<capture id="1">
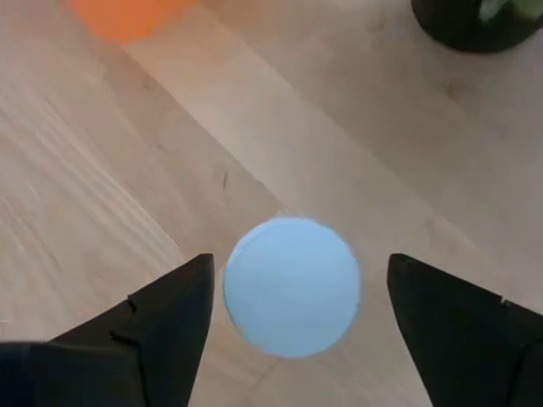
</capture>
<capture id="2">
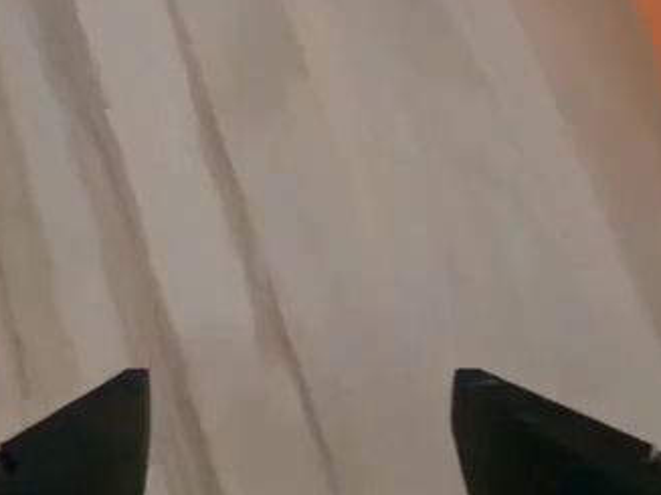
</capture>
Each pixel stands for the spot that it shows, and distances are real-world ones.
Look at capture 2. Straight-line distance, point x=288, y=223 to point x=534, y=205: 10.3 cm.
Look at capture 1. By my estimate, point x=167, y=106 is 18.4 cm from the camera.
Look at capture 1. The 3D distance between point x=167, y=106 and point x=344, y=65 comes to 9.2 cm.
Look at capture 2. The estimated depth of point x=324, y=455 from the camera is 26.6 cm.
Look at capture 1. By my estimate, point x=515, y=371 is 5.9 cm from the camera.
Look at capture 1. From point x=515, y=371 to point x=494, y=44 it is 16.4 cm.
